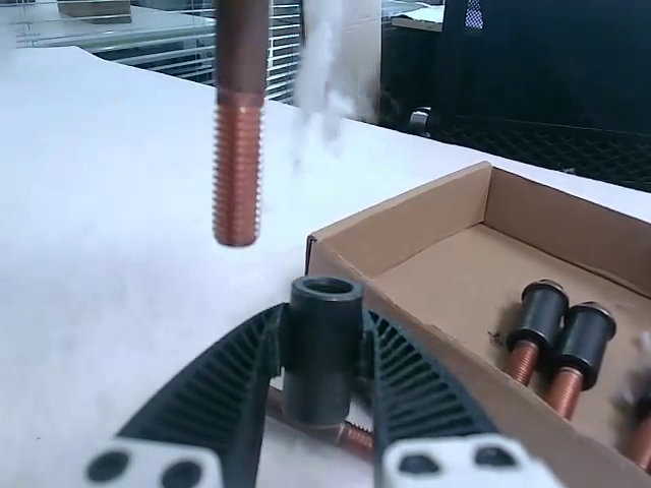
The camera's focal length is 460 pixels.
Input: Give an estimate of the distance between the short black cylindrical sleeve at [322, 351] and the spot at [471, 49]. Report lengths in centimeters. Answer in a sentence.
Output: As the crow flies, the short black cylindrical sleeve at [322, 351] to the spot at [471, 49] is 66.5 cm.
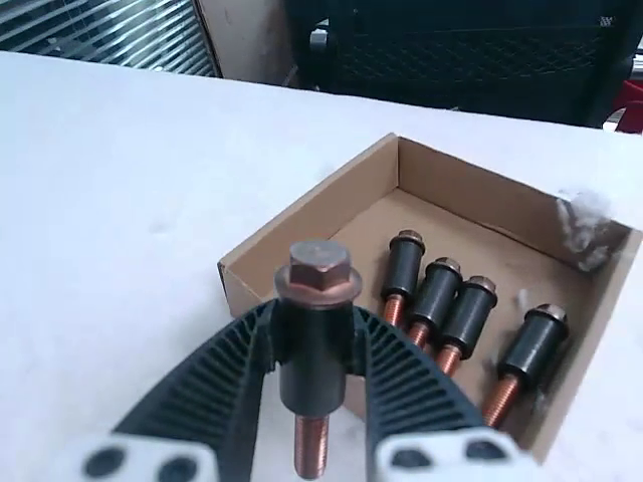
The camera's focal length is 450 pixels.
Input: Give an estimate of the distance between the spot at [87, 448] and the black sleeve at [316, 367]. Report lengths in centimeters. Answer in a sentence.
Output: As the crow flies, the spot at [87, 448] to the black sleeve at [316, 367] is 6.0 cm.
